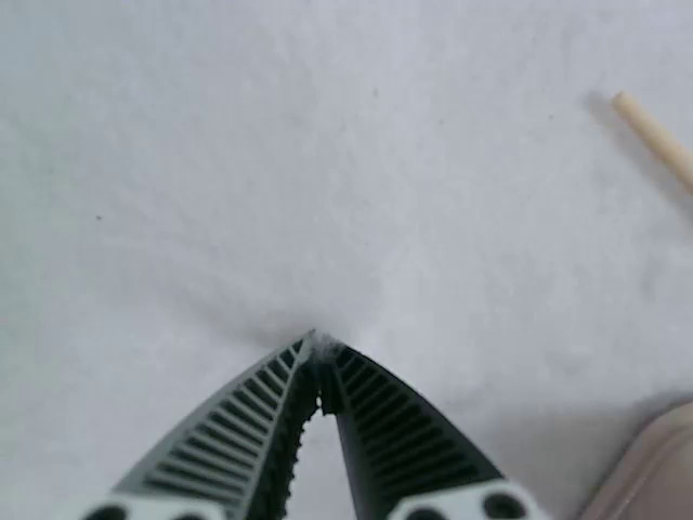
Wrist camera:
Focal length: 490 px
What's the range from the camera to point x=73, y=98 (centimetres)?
Roughly 11.7cm
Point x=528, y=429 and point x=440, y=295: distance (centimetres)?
Roughly 5.6cm
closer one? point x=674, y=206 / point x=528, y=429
Point x=674, y=206
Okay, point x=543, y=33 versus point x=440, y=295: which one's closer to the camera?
Point x=543, y=33
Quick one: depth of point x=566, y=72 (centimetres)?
Roughly 11.8cm
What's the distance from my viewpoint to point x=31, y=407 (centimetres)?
Roughly 14.8cm
